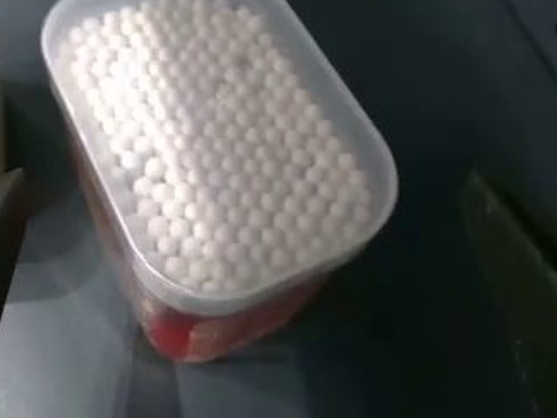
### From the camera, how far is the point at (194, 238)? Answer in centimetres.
Looks like 11.7 cm.

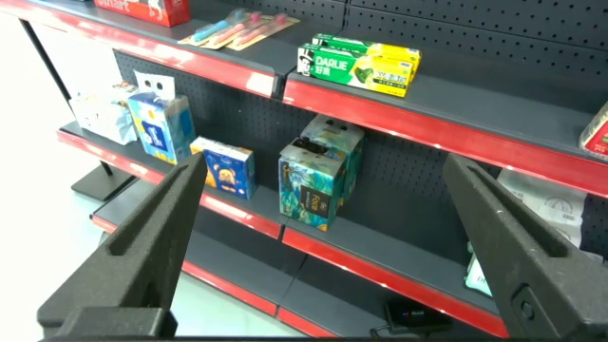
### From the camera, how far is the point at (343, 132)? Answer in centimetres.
Looks like 76.3 cm.

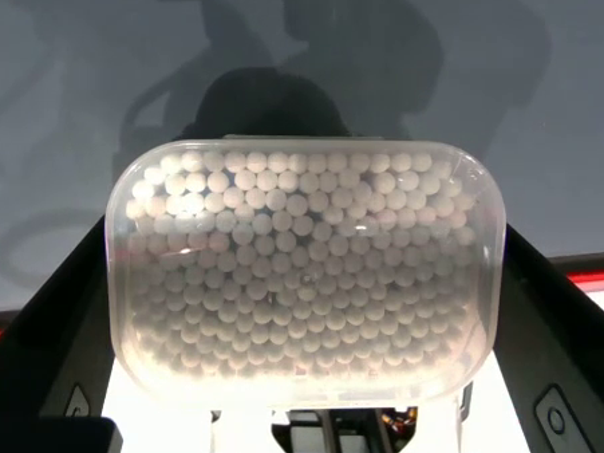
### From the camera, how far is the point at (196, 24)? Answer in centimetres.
Looks like 16.8 cm.

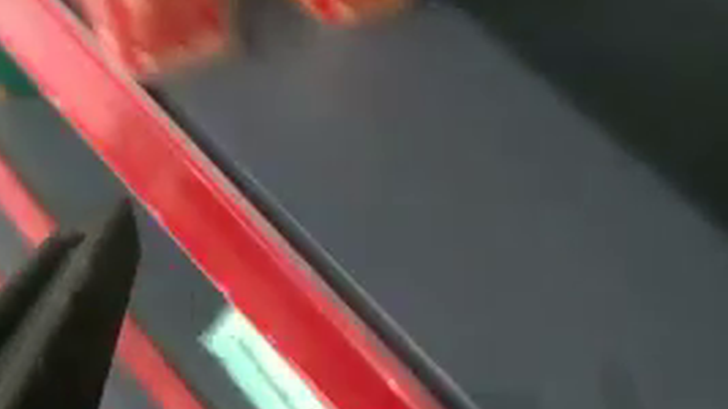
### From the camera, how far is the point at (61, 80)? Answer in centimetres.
Looks like 41.3 cm.

